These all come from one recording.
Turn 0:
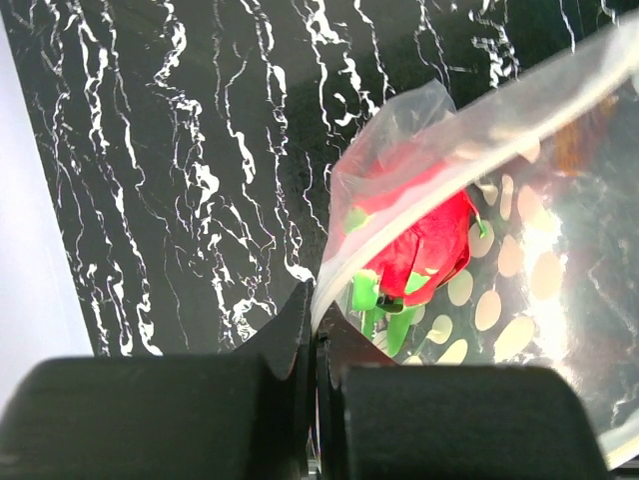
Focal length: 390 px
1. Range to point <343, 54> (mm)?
About 347mm.
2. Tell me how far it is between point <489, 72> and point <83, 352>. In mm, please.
About 568mm.
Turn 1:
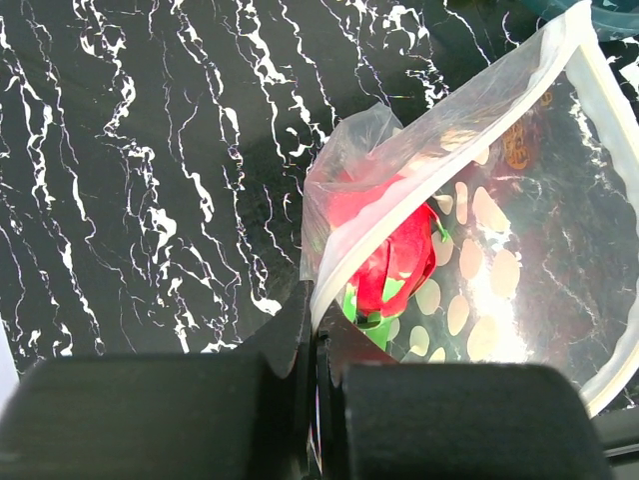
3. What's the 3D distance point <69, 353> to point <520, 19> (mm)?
About 558mm.
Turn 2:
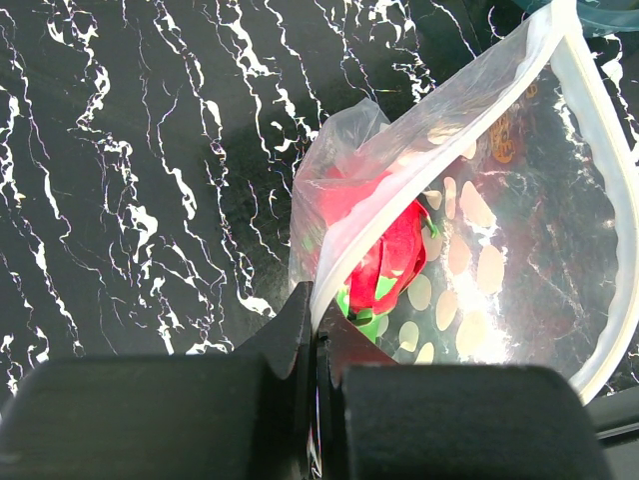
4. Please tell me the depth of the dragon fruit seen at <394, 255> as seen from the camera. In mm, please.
About 264mm.
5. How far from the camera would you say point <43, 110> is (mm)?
About 402mm.
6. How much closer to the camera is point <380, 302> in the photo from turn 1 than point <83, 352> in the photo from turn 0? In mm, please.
230mm.
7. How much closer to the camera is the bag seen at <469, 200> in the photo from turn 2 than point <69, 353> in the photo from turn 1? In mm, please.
98mm.
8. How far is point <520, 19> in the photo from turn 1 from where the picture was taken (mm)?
About 329mm.
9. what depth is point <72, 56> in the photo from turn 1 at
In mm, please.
About 427mm.
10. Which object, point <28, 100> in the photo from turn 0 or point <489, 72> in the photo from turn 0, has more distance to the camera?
Point <28, 100> in the photo from turn 0.
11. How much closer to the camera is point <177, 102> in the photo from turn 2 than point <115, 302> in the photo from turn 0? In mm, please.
101mm.
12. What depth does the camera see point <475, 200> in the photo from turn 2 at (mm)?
About 330mm.
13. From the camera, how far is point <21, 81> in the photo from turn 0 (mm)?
About 487mm.
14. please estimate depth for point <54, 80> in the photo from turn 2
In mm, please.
About 399mm.
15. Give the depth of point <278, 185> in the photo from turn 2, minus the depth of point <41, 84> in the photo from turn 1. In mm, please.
-72mm.
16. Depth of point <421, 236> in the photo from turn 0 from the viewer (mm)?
About 272mm.
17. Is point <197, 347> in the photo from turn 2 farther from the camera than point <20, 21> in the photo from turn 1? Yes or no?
No.
